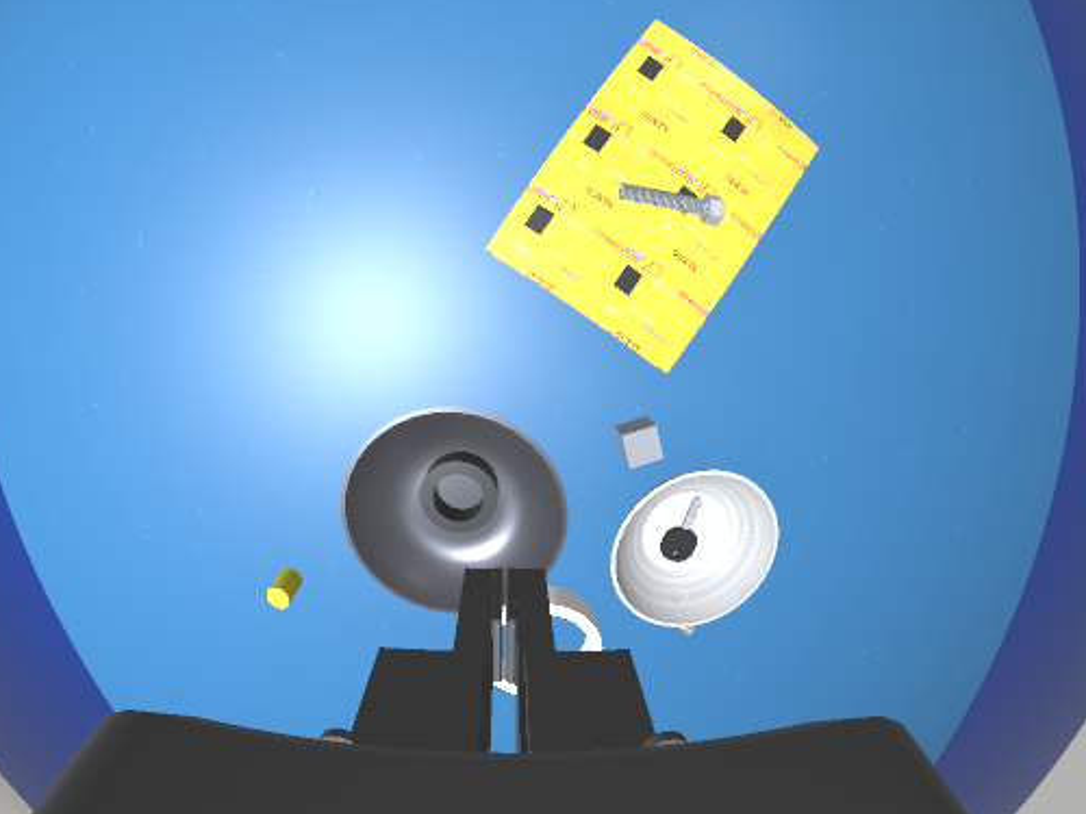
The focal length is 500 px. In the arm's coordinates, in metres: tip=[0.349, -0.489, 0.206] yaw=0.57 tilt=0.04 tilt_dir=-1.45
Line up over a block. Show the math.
Block: at (639, 441)
Spot straight below the gripper: (511, 391)
Error right in the image ≈ 0.077 m
Error up in the image ≈ -0.024 m
Image right, in the arm's axes = (cos(yaw), sin(yaw)) = (cos(0.57), sin(0.57)) = (0.842, 0.540)
Image up, in the arm's axes = (-sin(yaw), cos(yaw)) = (-0.540, 0.842)
Move = error right * image right + error up * image up = 0.077 * (0.842, 0.540) + (-0.024) * (-0.540, 0.842) = (0.078, 0.021) m
Target = tip + move = (0.349, -0.489) + (0.078, 0.021) = (0.427, -0.468) m
Distance to move = sqrt(0.078^2 + 0.021^2) = 0.081 m
Already lined up (within 0.02 m)? 0.081 >= 0.02, so no
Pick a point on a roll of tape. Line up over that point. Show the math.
Roll of tape: at (459, 515)
Spot straight below the gripper: (511, 391)
Error right in the image ≈ -0.034 m
Error up in the image ≈ -0.078 m
Image right, in the arm's axes = (cos(yaw), sin(yaw)) = (cos(0.57), sin(0.57)) = (0.842, 0.540)
Image up, in the arm's axes = (-sin(yaw), cos(yaw)) = (-0.540, 0.842)
Move = error right * image right + error up * image up = -0.034 * (0.842, 0.540) + (-0.078) * (-0.540, 0.842) = (0.013, -0.084) m
Target = tip + move = (0.349, -0.489) + (0.013, -0.084) = (0.362, -0.573) m
Distance to move = sqrt(0.013^2 + (-0.084)^2) = 0.085 m
Already lined up (within 0.02 m)? 0.085 >= 0.02, so no
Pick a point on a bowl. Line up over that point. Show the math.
Bowl: at (426, 550)
Spot straight below the gripper: (511, 391)
Error right in the image ≈ -0.059 m
Error up in the image ≈ -0.108 m
Image right, in the arm's axes = (cos(yaw), sin(yaw)) = (cos(0.57), sin(0.57)) = (0.842, 0.540)
Image up, in the arm's axes = (-sin(yaw), cos(yaw)) = (-0.540, 0.842)
Move = error right * image right + error up * image up = -0.059 * (0.842, 0.540) + (-0.108) * (-0.540, 0.842) = (0.009, -0.123) m
Target = tip + move = (0.349, -0.489) + (0.009, -0.123) = (0.358, -0.612) m
Distance to move = sqrt(0.009^2 + (-0.123)^2) = 0.123 m
Already lined up (within 0.02 m)? 0.123 >= 0.02, so no
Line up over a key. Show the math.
Key: at (680, 537)
Spot straight below the gripper: (511, 391)
Error right in the image ≈ 0.118 m
Error up in the image ≈ -0.097 m
Image right, in the arm's axes = (cos(yaw), sin(yaw)) = (cos(0.57), sin(0.57)) = (0.842, 0.540)
Image up, in the arm's axes = (-sin(yaw), cos(yaw)) = (-0.540, 0.842)
Move = error right * image right + error up * image up = 0.118 * (0.842, 0.540) + (-0.097) * (-0.540, 0.842) = (0.152, -0.018) m
Target = tip + move = (0.349, -0.489) + (0.152, -0.018) = (0.501, -0.507) m
Distance to move = sqrt(0.152^2 + (-0.018)^2) = 0.153 m
Already lined up (within 0.02 m)? 0.153 >= 0.02, so no
